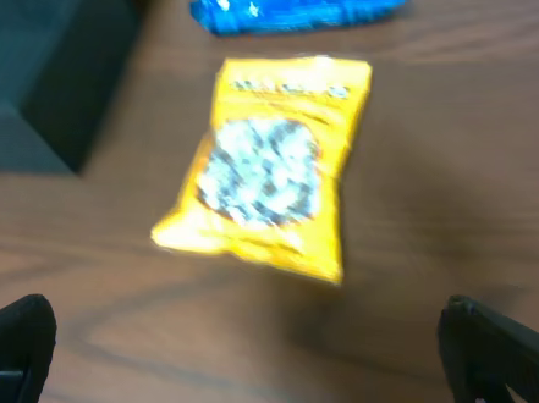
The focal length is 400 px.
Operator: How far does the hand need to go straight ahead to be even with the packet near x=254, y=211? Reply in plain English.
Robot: To be level with the packet near x=254, y=211, the gripper must still advance 5.3 inches.
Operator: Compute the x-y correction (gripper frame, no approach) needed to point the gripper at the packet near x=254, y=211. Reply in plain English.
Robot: In the gripper frame, pointing the fingers straight at the packet near x=254, y=211 calls for a shift of 0.2 inches right and 1.7 inches down.
